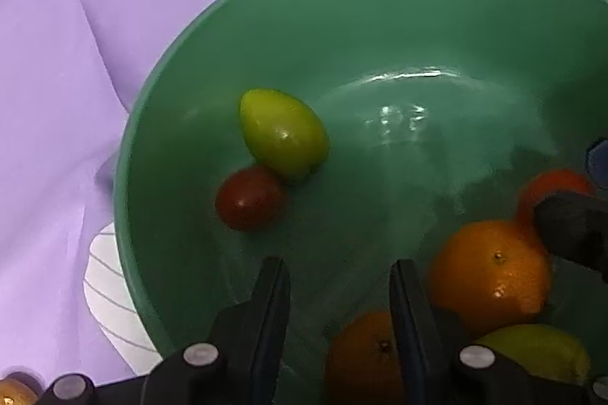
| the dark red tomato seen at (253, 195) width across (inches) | 1.2 |
